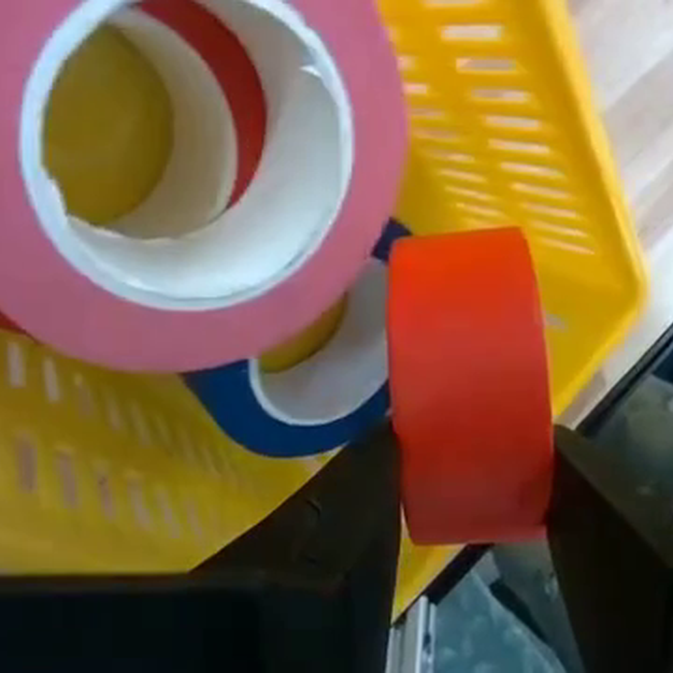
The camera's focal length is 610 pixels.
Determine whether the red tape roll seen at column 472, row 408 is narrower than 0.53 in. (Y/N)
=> N
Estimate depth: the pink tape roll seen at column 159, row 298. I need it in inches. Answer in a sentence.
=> The pink tape roll seen at column 159, row 298 lies at roughly 3.4 in from the camera.
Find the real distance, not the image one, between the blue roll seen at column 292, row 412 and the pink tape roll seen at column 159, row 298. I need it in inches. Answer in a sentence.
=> The segment joining the blue roll seen at column 292, row 412 and the pink tape roll seen at column 159, row 298 has a length of 3.0 in.
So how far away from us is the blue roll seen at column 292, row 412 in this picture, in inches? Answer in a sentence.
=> The blue roll seen at column 292, row 412 appears at a camera distance of 6.3 in.
